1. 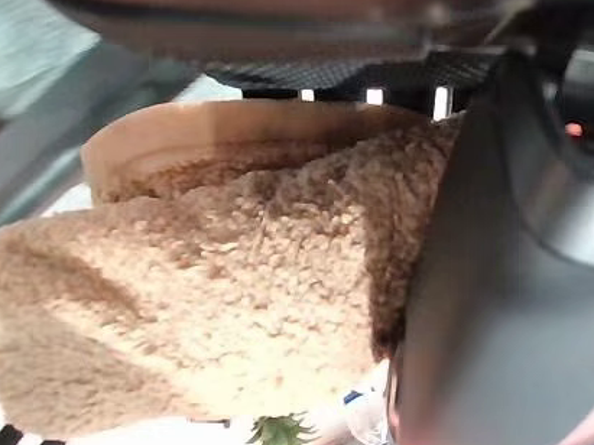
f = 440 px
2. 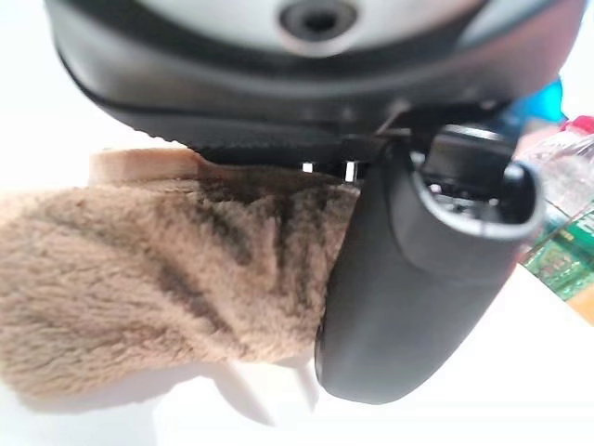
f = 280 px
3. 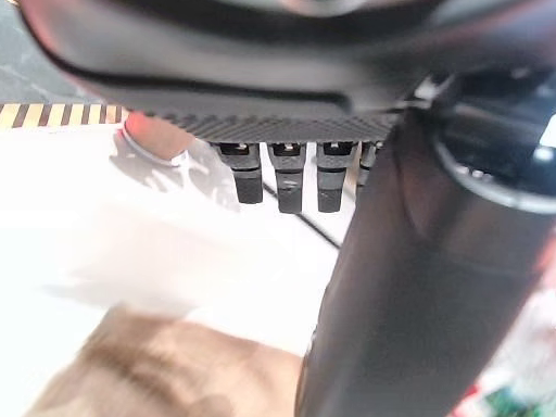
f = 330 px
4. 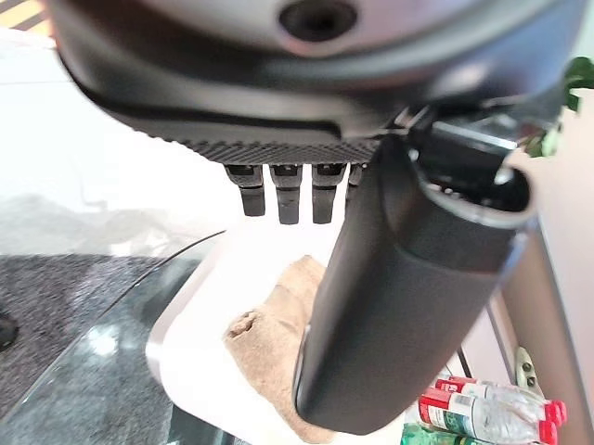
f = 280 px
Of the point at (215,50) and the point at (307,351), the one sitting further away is the point at (307,351).
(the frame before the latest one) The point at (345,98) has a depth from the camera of six centimetres.
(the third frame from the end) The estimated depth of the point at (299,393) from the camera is thirteen centimetres.
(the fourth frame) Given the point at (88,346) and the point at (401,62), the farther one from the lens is the point at (88,346).
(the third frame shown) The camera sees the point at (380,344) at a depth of seven centimetres.
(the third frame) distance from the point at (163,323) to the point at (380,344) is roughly twenty-two centimetres
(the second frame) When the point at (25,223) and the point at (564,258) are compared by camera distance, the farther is the point at (564,258).
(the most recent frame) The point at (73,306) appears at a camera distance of fifty centimetres.
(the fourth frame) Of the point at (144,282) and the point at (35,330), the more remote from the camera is the point at (144,282).
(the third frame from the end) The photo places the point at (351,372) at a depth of nine centimetres.
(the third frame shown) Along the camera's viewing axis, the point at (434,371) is seven centimetres out.
